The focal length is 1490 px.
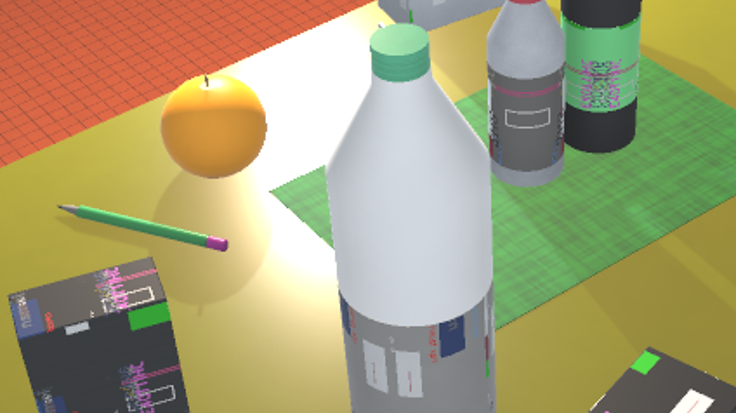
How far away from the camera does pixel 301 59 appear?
1308mm

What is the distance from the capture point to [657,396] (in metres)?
0.792

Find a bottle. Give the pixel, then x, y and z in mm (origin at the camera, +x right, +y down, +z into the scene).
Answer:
(601, 18), at (171, -138, 1094)

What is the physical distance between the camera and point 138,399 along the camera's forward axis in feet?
2.815

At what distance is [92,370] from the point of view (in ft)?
2.735

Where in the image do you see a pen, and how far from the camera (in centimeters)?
[148,228], 112.7 centimeters

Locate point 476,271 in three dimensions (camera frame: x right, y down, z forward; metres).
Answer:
(0.058, 0.035, 0.807)

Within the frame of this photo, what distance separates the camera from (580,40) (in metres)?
1.113

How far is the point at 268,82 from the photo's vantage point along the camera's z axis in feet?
4.212

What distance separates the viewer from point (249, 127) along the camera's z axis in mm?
1143

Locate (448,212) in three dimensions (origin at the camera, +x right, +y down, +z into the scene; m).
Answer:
(0.041, 0.003, 0.767)

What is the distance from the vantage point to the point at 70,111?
2847 millimetres
